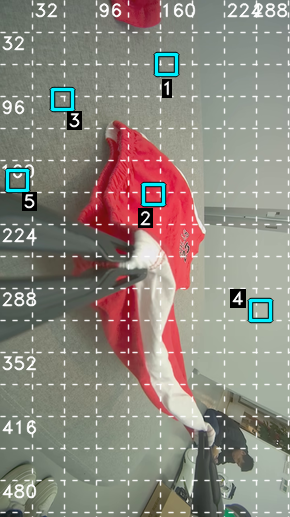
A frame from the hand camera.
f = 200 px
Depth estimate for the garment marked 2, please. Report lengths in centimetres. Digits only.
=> 25.4
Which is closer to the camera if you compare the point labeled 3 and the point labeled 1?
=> point labeled 3
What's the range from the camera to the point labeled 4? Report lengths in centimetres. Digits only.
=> 86.1
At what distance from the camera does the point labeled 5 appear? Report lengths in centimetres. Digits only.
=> 15.9
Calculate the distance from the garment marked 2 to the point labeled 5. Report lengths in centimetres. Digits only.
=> 14.9
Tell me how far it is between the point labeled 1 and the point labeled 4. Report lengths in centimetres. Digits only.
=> 90.8
